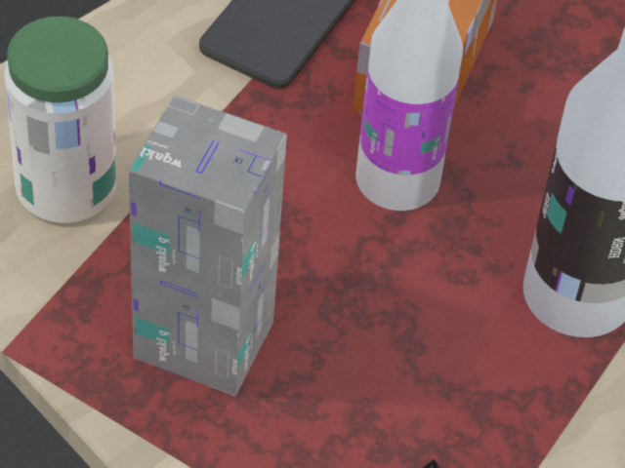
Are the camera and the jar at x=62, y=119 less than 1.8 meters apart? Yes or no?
Yes

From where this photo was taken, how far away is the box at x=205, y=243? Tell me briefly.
1.2 meters, roughly.

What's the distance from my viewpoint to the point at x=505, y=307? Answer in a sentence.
The point at x=505, y=307 sits about 1.4 meters away.

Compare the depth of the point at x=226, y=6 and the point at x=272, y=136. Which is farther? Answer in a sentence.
It's the point at x=226, y=6.

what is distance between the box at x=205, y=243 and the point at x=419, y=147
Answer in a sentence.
That's roughly 0.2 meters.

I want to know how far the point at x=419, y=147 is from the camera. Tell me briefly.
Depth: 1.4 meters.

